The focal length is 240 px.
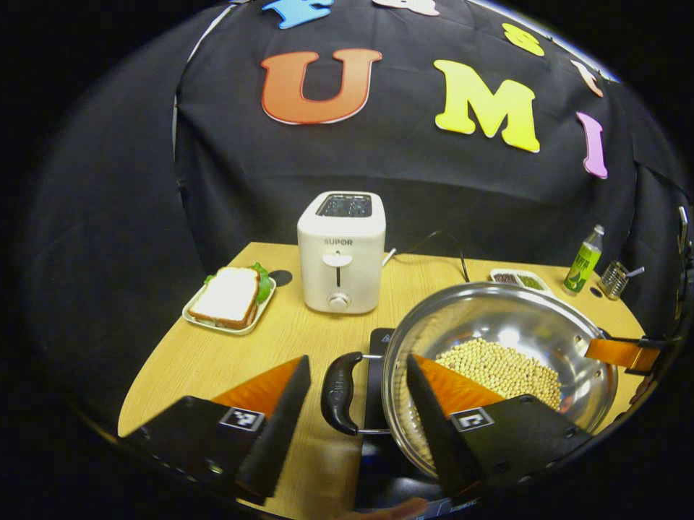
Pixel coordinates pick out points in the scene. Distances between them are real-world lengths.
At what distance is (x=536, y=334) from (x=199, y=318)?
1.493 ft

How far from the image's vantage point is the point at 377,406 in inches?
7.08

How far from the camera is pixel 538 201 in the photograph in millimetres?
546

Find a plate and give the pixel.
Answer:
(240, 331)

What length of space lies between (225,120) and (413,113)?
0.54 metres

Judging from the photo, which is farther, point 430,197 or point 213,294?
point 430,197

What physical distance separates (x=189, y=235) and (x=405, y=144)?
2.465ft

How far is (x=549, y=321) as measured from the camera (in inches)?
7.20

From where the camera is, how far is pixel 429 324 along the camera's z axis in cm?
20.2

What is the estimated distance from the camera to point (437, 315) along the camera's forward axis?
207 millimetres

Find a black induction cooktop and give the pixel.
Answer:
(377, 345)

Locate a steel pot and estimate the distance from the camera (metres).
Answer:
(518, 325), 0.205 metres

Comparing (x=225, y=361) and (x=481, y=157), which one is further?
(x=481, y=157)

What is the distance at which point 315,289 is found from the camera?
1.102 ft

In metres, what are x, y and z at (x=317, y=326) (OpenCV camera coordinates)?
(-0.045, 0.112, 0.332)

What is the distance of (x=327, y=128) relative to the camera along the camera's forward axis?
0.52 m

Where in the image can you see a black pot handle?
(340, 393)

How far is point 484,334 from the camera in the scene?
22.1cm

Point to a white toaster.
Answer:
(341, 253)

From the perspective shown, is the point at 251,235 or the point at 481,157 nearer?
the point at 481,157

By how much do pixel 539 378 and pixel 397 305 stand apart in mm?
270

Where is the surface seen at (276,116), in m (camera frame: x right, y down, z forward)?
(-0.203, -0.447, 0.501)
